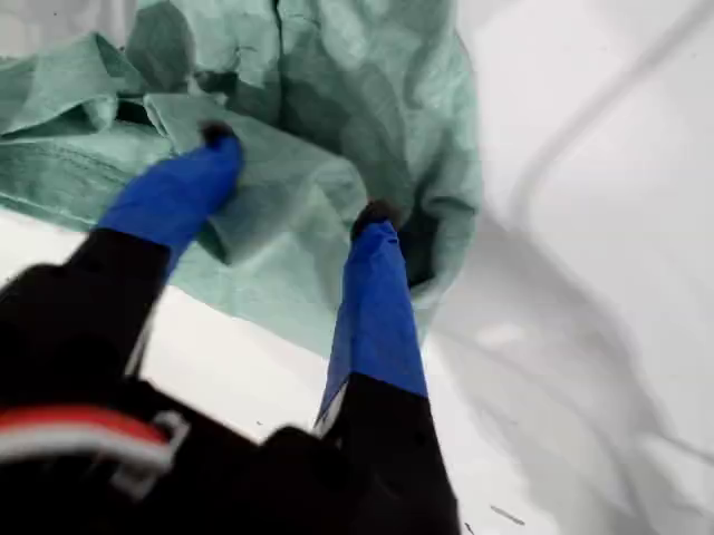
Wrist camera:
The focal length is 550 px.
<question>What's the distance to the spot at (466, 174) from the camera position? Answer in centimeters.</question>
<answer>20.3</answer>
